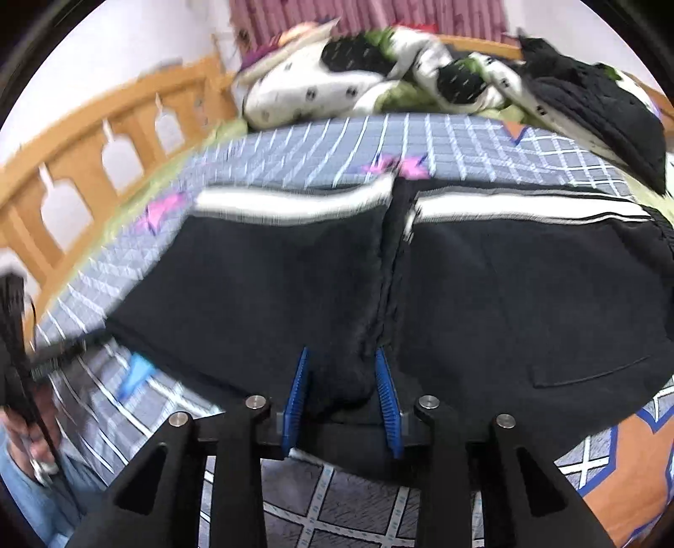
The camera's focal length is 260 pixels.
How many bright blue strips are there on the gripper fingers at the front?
Two blue strips.
What is the distance between the camera and the pants at pixel column 252, row 287 in cm? A rough figure will do.
roughly 20 cm
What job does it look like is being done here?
It looks like someone is using grippers to fold a piece of clothing on a bed.
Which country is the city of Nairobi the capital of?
Nairobi is the capital of Kenya.
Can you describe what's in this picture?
A dark garment with white stripes lies on a patterned bedsheet, with gripper jaws in the foreground and a wooden bed rail and bunched-up bedding behind it.
Which object, the surface at column 130, row 193 or the surface at column 234, row 195, has more distance to the camera?
the surface at column 130, row 193
